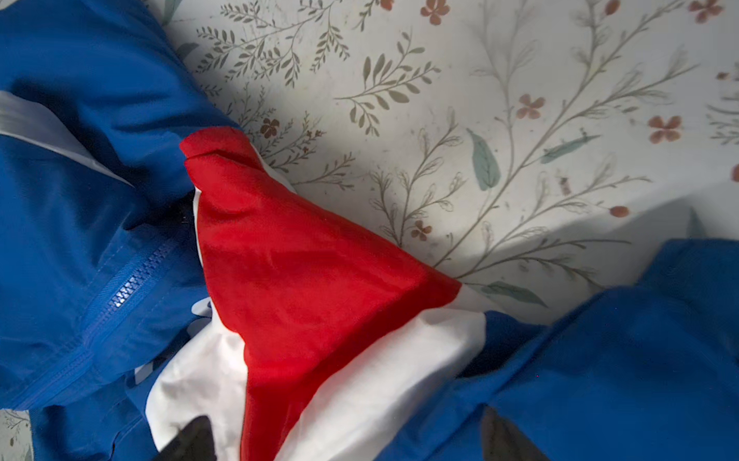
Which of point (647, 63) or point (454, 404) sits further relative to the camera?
point (647, 63)

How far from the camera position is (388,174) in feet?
0.736

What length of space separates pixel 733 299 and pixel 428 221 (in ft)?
0.436

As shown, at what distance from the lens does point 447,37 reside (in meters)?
0.216

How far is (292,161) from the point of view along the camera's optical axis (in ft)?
0.802

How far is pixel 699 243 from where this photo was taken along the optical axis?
15.6 centimetres

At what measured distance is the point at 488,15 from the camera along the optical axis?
8.23 inches

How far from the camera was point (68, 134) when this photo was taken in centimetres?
24.1

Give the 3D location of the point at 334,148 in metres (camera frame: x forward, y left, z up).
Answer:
(0.235, 0.024, 0.051)

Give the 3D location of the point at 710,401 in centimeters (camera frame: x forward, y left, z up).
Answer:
(11.9, -11.3, -5.3)

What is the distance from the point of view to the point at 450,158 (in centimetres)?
21.4

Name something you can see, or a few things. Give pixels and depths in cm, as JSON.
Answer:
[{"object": "sleeve", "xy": [334, 299], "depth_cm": 18.9}]

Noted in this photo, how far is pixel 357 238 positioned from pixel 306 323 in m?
0.053

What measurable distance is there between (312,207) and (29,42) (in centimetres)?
25.3

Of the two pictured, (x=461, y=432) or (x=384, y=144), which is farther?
(x=384, y=144)

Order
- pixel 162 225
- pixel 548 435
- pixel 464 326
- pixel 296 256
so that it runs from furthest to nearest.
pixel 162 225 → pixel 296 256 → pixel 464 326 → pixel 548 435

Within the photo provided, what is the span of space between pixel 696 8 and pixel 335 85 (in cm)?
19.3

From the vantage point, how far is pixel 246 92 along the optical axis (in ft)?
0.842
